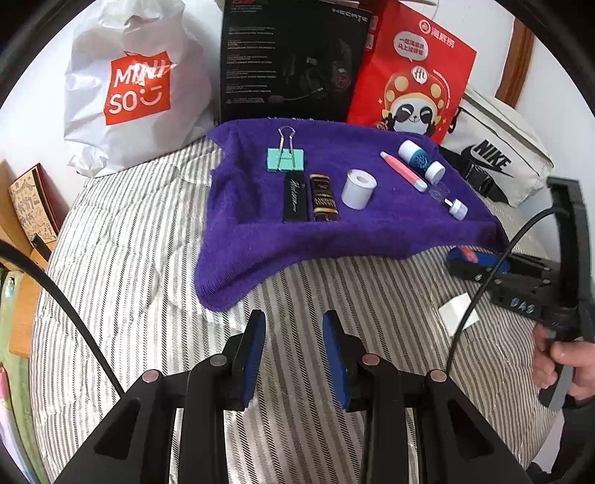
How far does pixel (161, 311) lie from the point of view of this shot?
Answer: 14.8 cm
How far does the white plug adapter @ (458, 317) lie from the point of view of this shot?
Answer: 15.0 cm
How far does pixel (418, 166) lie from the point of view of this shot?
Answer: 28.8 cm
How far does pixel (270, 306) lie from the point of view of this shot?
Answer: 16.2 cm
How far does pixel (363, 368) lie from the point of view of this shot?
Answer: 7.3 cm
How far does pixel (400, 152) lie from the point of view of this shot?
Answer: 30.5 cm
Depth to pixel (173, 306), please.
Answer: 15.2 cm
Any idea how far pixel (161, 311) is from the white plug adapter @ (458, 317)?
Answer: 23.8 cm
